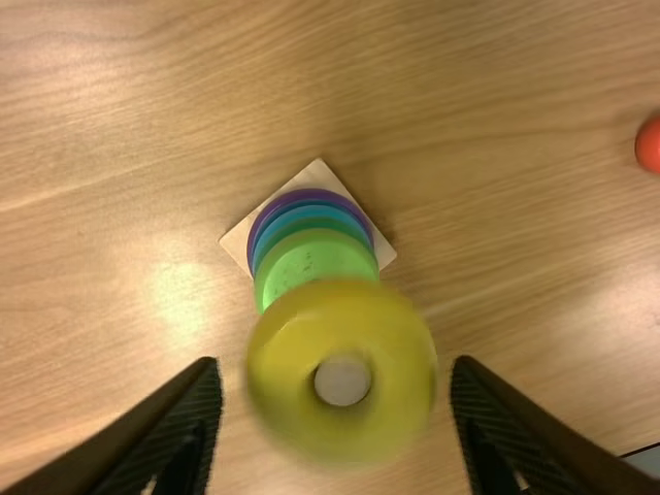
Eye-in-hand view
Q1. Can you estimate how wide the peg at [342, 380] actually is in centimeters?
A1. 1.4

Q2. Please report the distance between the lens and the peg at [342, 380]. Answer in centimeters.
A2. 10.0

